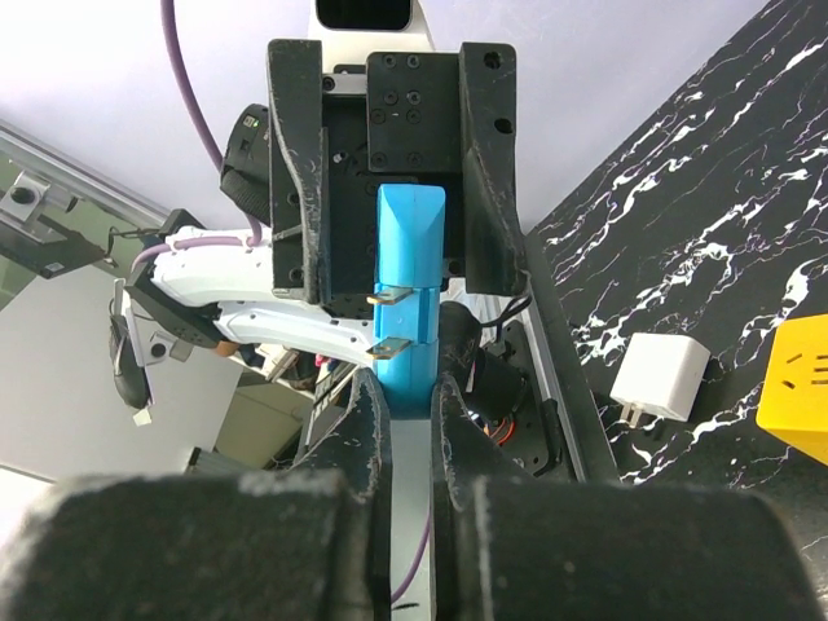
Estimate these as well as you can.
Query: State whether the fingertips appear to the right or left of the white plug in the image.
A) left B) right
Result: A
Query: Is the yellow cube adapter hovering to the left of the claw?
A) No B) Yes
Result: A
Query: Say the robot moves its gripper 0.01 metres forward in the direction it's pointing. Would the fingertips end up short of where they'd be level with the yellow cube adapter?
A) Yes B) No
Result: A
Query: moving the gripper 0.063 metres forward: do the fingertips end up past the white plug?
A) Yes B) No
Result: B
